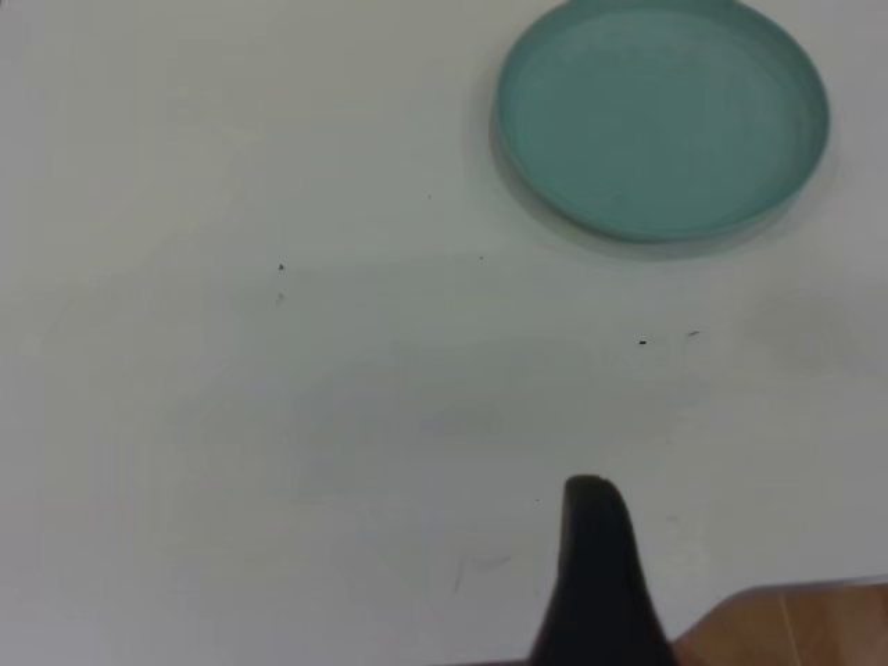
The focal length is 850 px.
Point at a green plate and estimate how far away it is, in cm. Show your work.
Position in the image: (663, 118)
Endpoints: (496, 122), (829, 122)
Apparent size = 829 - 496 = 333 px
Physical size ≈ 19.7 cm
Distance from the camera = focal length · physical size / apparent size = 850 · 19.7 / 333 = 50.3 cm
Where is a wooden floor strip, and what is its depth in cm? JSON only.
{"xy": [791, 625], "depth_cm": 40.6}
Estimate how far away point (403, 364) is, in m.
0.466
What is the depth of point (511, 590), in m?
0.412
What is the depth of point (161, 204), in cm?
51.9
